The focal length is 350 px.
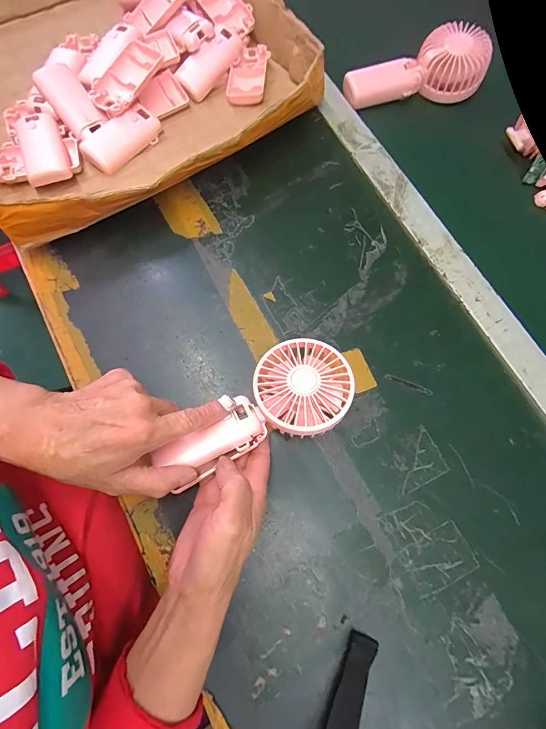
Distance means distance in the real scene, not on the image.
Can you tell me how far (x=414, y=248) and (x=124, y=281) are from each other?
32.6 centimetres

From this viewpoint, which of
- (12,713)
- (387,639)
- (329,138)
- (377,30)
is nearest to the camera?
(12,713)

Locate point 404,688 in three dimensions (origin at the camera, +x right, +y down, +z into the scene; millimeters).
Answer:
(108, 267, 284)

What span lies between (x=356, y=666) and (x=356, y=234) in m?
0.415

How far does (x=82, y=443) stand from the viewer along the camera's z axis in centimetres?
23.2

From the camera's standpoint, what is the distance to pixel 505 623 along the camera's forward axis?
0.299 meters

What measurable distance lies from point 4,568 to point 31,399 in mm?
103

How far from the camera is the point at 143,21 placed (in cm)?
42.9

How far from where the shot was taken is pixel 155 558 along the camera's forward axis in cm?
30.1

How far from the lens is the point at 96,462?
23.5cm

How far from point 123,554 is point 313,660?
0.624ft

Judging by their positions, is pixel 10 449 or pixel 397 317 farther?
pixel 397 317

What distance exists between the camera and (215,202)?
0.403 m

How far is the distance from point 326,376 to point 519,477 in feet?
0.710

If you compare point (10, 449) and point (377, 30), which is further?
point (377, 30)

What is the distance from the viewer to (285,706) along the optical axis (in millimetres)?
277

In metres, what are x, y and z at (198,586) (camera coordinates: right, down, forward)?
(-0.050, 0.148, 0.232)

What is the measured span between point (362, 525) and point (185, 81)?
54.4 centimetres

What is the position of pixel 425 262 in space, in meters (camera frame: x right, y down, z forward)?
(0.173, -0.115, 0.391)

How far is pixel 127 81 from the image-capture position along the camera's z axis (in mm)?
393

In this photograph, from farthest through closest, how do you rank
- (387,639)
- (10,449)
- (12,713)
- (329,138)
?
(329,138) → (387,639) → (10,449) → (12,713)

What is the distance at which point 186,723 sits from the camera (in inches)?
9.41

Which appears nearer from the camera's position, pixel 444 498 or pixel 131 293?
pixel 444 498
